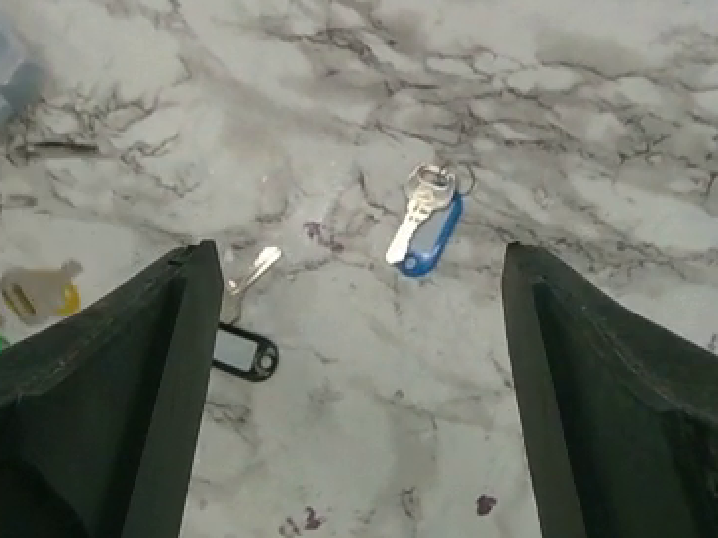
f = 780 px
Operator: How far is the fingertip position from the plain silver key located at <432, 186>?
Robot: 9.4 in
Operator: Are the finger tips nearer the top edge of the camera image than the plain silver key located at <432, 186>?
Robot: no
